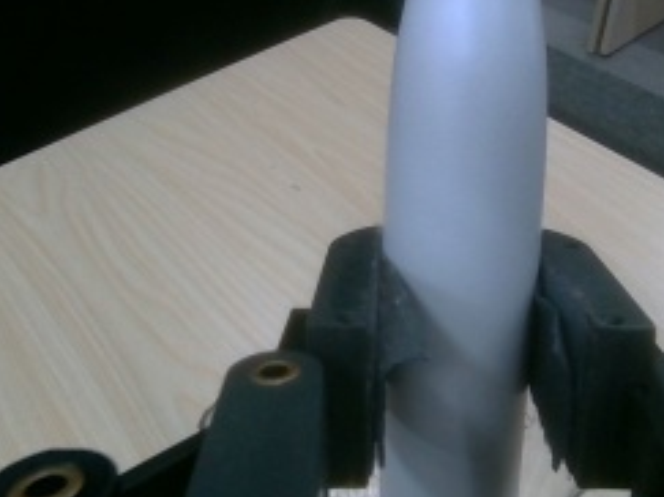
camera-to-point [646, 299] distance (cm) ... 35.1
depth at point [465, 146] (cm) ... 8.2
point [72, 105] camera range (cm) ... 69.0
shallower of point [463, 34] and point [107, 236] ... point [463, 34]
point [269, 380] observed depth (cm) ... 6.9
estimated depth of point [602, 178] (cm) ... 42.6
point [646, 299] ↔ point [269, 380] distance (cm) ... 34.8
